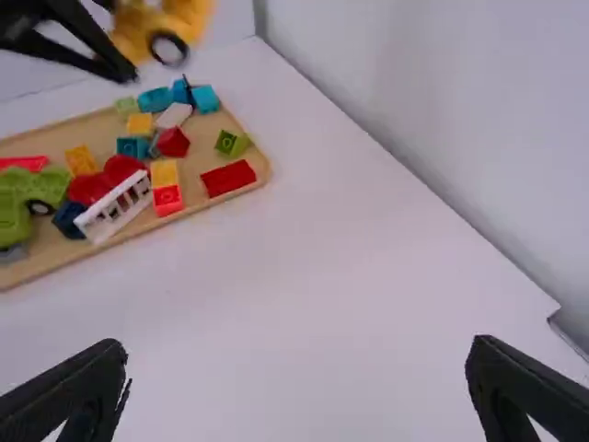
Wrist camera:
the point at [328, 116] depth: 0.585 m
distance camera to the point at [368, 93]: 0.560 m
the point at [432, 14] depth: 0.409 m
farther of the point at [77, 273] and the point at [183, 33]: The point at [77, 273]
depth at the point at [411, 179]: 0.497 m
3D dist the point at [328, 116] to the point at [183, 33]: 0.363 m
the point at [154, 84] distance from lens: 0.643 m
